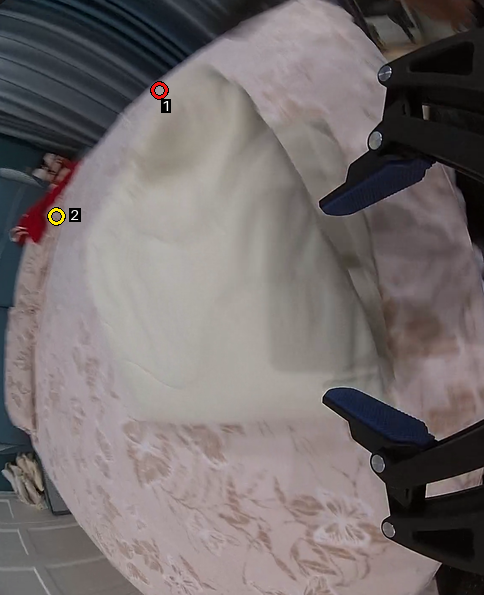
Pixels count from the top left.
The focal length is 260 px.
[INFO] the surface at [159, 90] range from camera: 731 mm.
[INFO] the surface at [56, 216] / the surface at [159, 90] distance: 913 mm.
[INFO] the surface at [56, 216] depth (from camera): 1158 mm.
